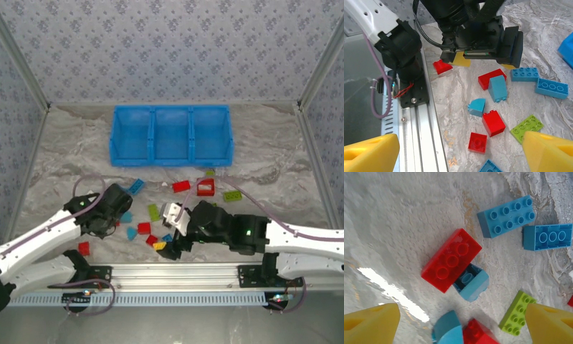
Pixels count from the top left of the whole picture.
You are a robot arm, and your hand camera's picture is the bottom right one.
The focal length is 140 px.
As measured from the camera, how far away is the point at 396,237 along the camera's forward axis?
14.7cm

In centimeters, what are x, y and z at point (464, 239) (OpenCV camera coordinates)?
(0.4, -1.9, 14.4)

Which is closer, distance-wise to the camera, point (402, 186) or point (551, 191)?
point (402, 186)

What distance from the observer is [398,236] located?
14.7 centimetres

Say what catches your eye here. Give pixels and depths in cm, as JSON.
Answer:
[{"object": "red brick", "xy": [451, 260], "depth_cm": 14.6}]

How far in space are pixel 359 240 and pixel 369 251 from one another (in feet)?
0.046

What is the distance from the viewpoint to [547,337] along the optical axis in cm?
7.1

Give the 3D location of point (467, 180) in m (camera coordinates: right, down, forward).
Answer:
(0.009, -0.088, 0.158)

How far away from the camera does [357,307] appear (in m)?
0.147

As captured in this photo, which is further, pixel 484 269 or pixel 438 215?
pixel 484 269

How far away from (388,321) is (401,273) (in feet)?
0.261

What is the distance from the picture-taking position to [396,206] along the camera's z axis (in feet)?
0.465

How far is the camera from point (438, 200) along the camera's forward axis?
153 millimetres

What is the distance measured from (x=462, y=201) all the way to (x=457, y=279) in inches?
3.47

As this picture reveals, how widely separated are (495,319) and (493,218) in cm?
14.3

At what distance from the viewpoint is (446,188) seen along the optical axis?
6.03 inches

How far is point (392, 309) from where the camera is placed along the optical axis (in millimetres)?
86

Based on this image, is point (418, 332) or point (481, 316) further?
point (481, 316)
